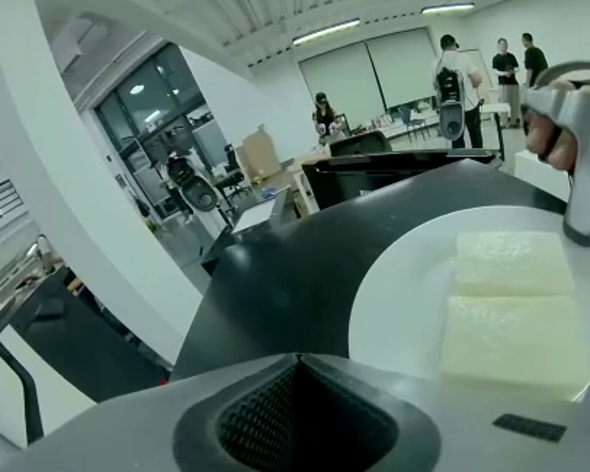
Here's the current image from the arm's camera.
- Which is at a greater distance from the camera, the spot at pixel <209, 153> or the spot at pixel <323, 74>?
- The spot at pixel <209, 153>
- In this picture, how far from the camera is the spot at pixel <356, 87>, in centimeters? Roughly is fine. Spell it out.
- Four hundred fifty-four centimetres
- Estimate the distance from the camera to the spot at pixel <214, 90>. Give it in centimeters. Roughly is fine. Spell it out.
- Four hundred forty centimetres
- The spot at pixel <144, 177> — depth, in centimeters? Roughly is fine. Spell it out.
- Five hundred twenty-seven centimetres
- Tell me the distance between the camera and the spot at pixel <273, 176>. Give it in centimeters. Roughly is fine. Spell it out.
- Five hundred sixteen centimetres
- Distance of the spot at pixel <289, 115> from the lens, in centimeters? Roughly is fine. Spell it out.
- Four hundred seventy-nine centimetres
